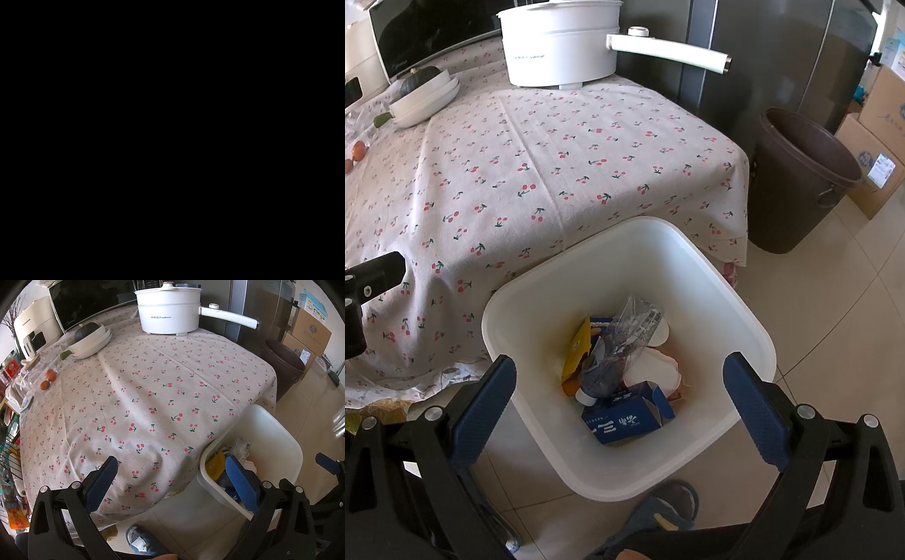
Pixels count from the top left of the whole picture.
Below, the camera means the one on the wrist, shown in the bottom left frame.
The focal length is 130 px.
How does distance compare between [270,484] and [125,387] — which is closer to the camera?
[270,484]

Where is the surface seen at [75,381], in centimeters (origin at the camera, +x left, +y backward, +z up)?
(28.4, -30.1, 11.5)

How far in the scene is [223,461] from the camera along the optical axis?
13.47 inches

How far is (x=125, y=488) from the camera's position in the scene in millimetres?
169

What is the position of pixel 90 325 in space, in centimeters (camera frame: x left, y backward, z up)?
(28.8, -31.4, 34.0)

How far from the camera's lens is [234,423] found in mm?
217

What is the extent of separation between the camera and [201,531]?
0.350m

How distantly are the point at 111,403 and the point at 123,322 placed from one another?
47.7 centimetres

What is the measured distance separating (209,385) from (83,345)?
0.411 metres

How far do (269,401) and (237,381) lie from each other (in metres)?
0.185

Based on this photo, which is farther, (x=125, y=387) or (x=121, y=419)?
(x=125, y=387)

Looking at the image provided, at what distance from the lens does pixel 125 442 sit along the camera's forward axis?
0.199m

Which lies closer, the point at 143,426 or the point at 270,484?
the point at 270,484

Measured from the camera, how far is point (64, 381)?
12.29 inches

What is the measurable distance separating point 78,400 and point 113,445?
169mm

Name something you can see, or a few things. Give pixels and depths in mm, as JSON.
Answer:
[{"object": "dark squash", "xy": [86, 332], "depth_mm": 309}, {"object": "white pot", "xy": [170, 310], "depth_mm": 295}, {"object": "cherry-print cloth", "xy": [151, 377], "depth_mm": 266}]

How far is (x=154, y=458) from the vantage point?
187 mm

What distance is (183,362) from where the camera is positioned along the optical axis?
0.290 metres
